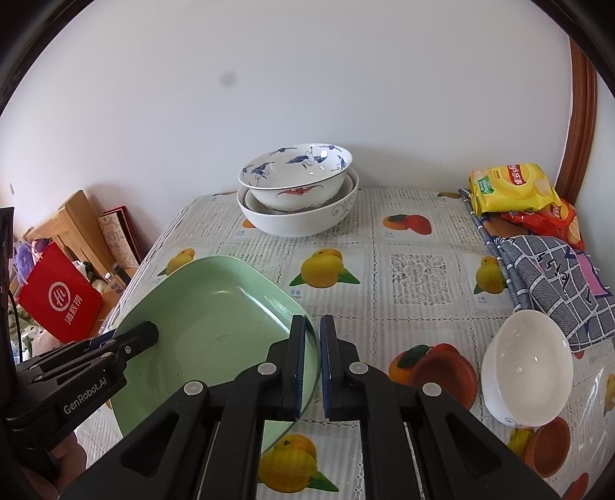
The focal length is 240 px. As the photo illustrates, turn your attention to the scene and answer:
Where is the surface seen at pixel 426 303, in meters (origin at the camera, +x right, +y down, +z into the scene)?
(0.139, 0.050, 0.263)

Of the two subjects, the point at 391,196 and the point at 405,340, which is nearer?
the point at 405,340

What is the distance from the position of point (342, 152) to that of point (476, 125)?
0.296 meters

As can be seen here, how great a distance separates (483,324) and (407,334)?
4.14 inches

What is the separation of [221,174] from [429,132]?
1.495 feet

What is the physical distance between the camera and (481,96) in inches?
11.32

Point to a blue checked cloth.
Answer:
(554, 281)

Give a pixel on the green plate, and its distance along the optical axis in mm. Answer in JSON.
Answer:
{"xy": [208, 308], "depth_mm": 169}

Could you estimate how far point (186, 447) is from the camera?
40 mm

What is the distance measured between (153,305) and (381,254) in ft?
0.926

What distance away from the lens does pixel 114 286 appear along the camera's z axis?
0.549m

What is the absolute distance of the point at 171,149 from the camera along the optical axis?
1.479 feet

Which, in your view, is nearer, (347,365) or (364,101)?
(347,365)

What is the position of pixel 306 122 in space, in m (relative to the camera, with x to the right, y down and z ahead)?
(-0.012, -0.267, 0.397)

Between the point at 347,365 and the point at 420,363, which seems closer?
the point at 347,365

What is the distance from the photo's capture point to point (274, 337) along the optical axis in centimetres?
15.1

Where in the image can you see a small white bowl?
(527, 369)

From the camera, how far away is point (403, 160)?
42.1 centimetres

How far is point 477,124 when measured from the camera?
0.331m

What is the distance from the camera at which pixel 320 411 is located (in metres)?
0.196
